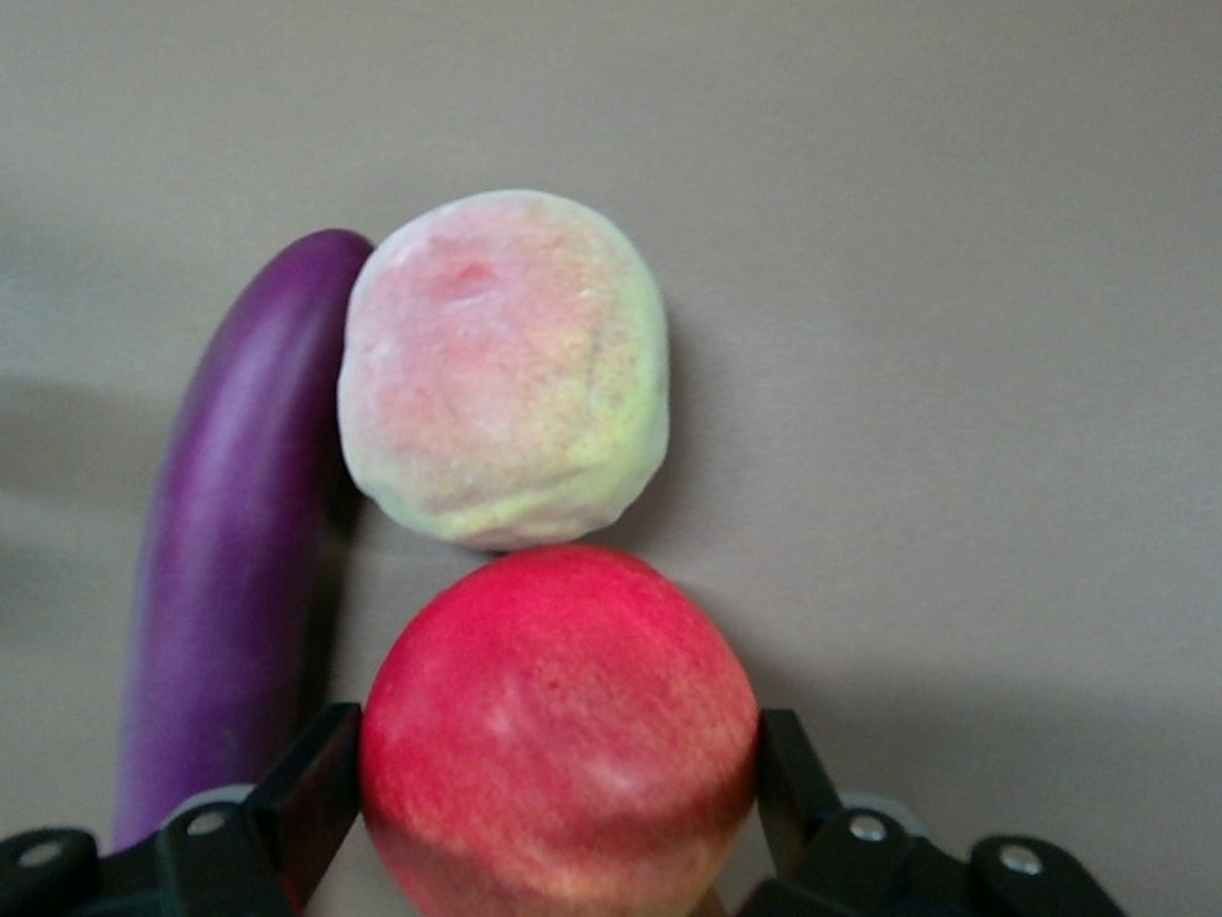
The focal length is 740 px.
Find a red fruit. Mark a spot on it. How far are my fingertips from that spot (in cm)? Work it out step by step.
Where the fingertips would meet: at (567, 730), depth ≈ 16.4 cm
Red fruit: at (558, 734), depth ≈ 12.3 cm
Forward = object depth - fingertip depth = 12.3 - 16.4 = -4.1 cm
Right of the fingertips ≈ 0.1 cm
Down from the fingertips ≈ -1.4 cm
Distance = √(forward² + right² + down²) = √((-4.1)² + 0.1² + (-1.4)²) = 4.3 cm
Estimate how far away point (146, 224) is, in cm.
23.1
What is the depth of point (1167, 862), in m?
0.168
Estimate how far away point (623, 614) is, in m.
0.136
